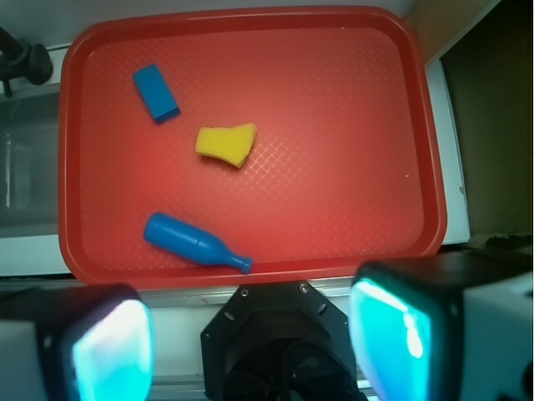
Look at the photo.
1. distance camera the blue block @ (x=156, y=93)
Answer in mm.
289 millimeters
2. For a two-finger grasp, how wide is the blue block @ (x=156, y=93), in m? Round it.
0.03 meters
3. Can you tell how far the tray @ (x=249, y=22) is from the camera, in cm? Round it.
30 centimeters
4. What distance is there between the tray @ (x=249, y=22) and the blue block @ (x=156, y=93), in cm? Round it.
13 centimeters
